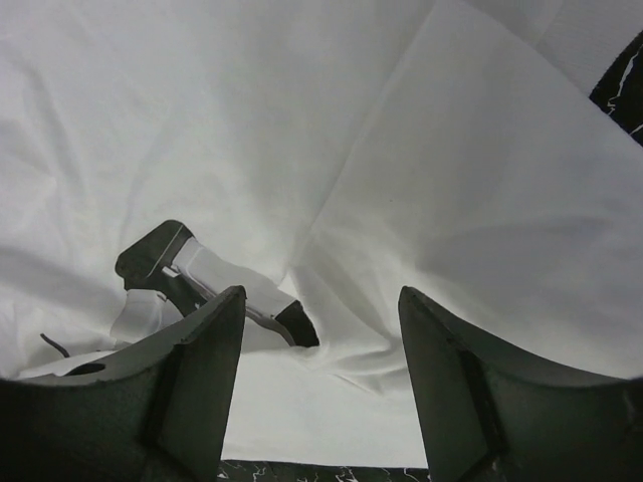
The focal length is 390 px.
**So if I just push forward from here, do I pass within 2 centimeters of the cloth at column 356, row 151? Return a boolean.**
False

**Along the gripper's pointing direction, how far is the fingertip plane from the cloth at column 356, row 151 in centimetres?**
4.4

